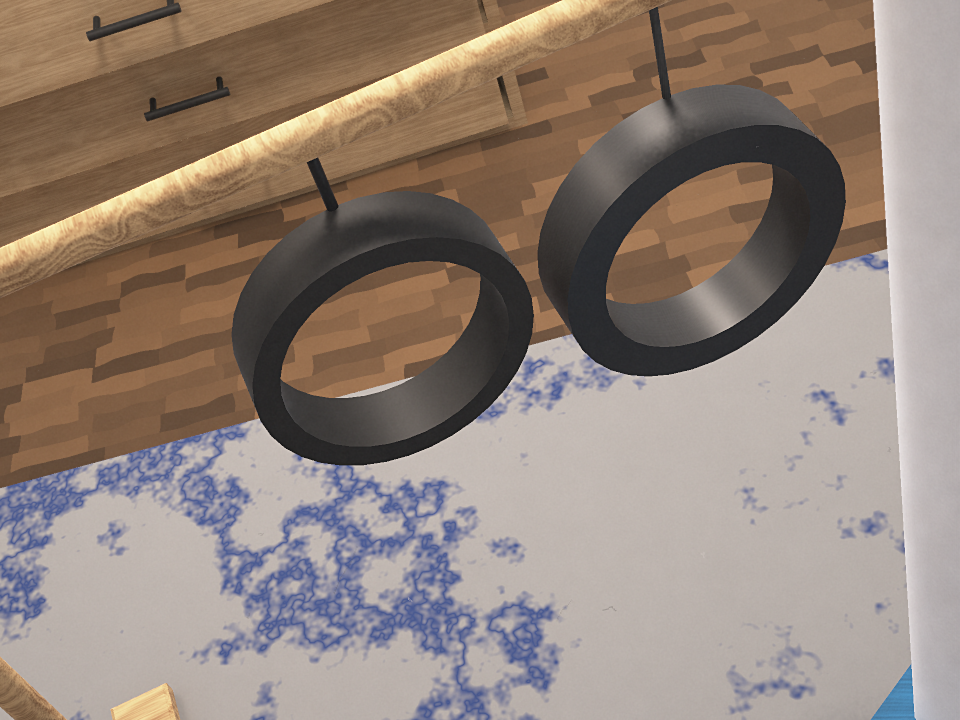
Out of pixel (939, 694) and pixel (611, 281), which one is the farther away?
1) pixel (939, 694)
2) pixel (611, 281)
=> 2)
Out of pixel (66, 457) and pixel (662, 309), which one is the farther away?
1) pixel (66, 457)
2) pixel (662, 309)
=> 1)
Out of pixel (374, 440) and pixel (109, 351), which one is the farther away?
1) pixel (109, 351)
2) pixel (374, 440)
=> 1)
